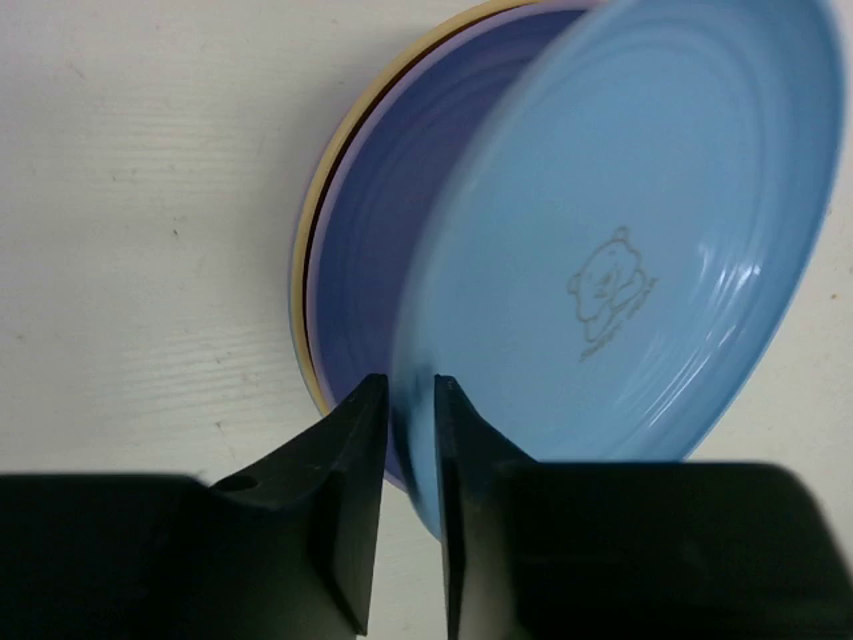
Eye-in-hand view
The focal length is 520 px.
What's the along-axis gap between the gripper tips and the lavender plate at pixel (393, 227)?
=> approx. 6.5 centimeters
